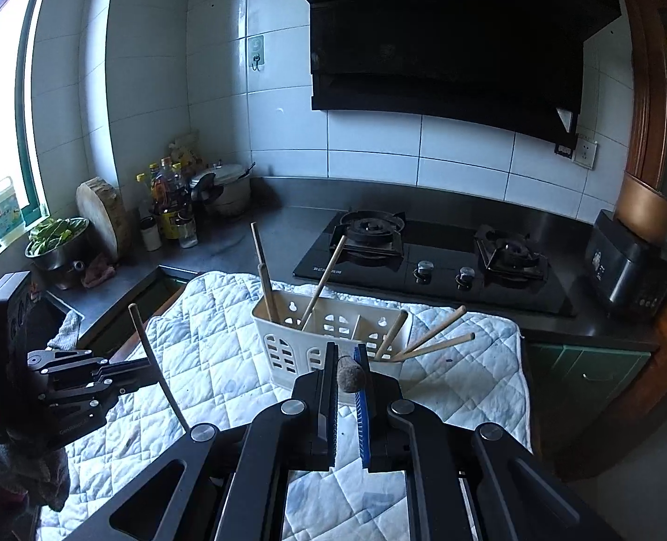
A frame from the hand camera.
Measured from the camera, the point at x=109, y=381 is 16 cm away.
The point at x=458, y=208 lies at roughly 93 cm from the camera.
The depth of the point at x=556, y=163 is 73 cm.
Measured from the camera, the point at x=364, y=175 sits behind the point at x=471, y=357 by 56 cm.
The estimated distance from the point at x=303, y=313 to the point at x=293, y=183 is 80 cm.
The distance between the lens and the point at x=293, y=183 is 107 cm.
